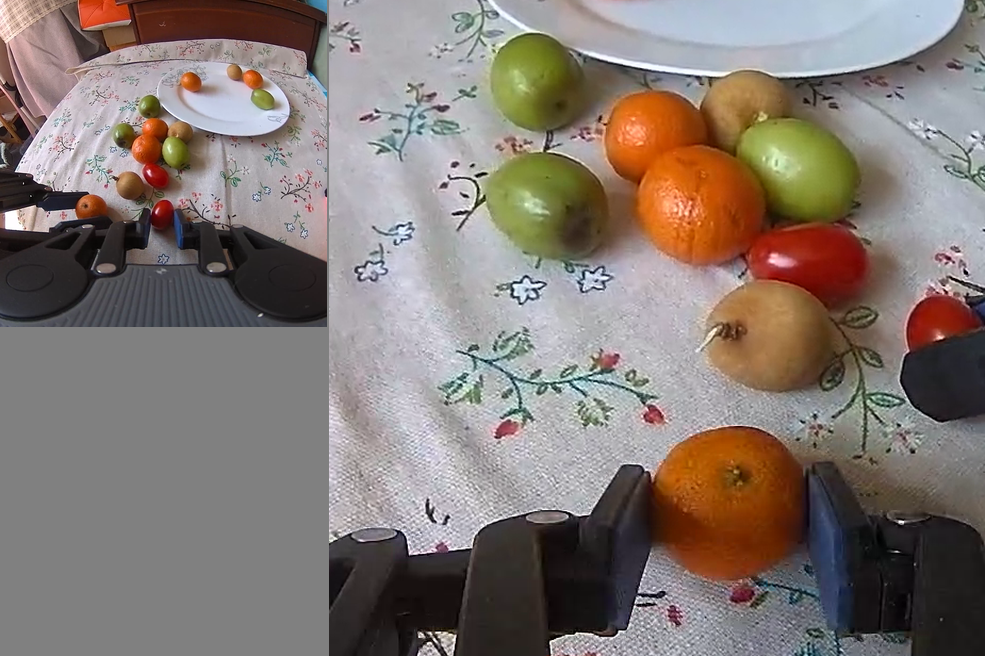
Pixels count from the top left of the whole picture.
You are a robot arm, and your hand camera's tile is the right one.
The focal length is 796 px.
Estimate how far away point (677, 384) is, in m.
0.190
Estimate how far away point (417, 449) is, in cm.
17.3
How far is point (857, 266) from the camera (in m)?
0.205
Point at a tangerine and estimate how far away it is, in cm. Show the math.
Pixel: (727, 489)
Endpoints: (728, 427), (728, 581)
Apparent size = 581 - 427 = 154 px
Actual size ~ 2.9 cm
Depth = focal length * actual size / apparent size = 796 * 2.9 / 154 = 15.0 cm
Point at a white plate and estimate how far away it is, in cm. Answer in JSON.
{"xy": [734, 14], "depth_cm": 29.5}
